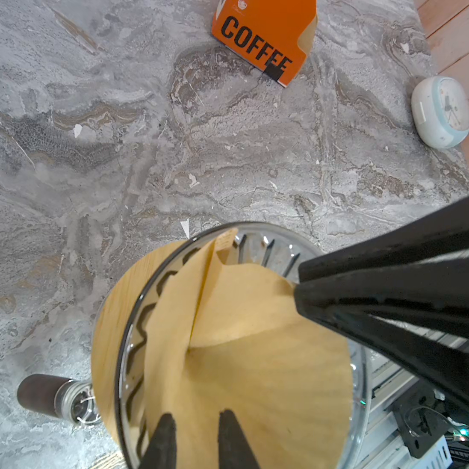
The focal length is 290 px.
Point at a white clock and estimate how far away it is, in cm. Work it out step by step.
Pixel: (442, 119)
Edges: (414, 119), (468, 105)
Size in the image = √((468 - 414)² + (119 - 105)²) = 56 px
True size ≈ 9.0 cm
Distance from the camera = focal length × true size / size in the image = 290 × 9.0 / 56 = 46.6 cm
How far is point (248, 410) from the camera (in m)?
0.13
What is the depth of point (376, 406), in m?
0.36
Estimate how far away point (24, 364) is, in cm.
23.2
